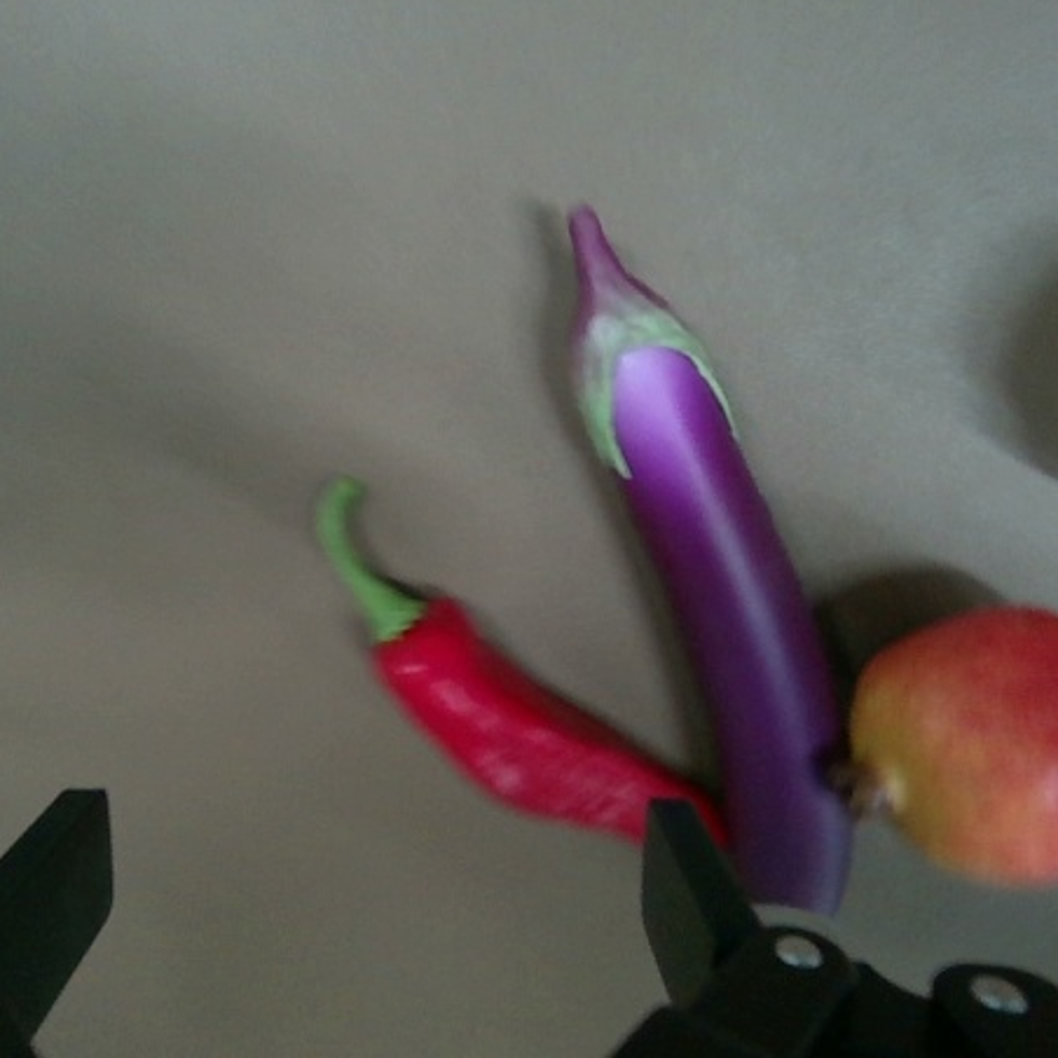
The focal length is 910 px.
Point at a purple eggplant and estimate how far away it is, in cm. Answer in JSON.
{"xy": [654, 403], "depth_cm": 24.5}
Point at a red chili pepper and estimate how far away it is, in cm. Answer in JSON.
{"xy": [513, 736], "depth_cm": 29.3}
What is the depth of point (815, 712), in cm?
26.4
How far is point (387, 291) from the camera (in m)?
0.27
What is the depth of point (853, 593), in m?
0.29
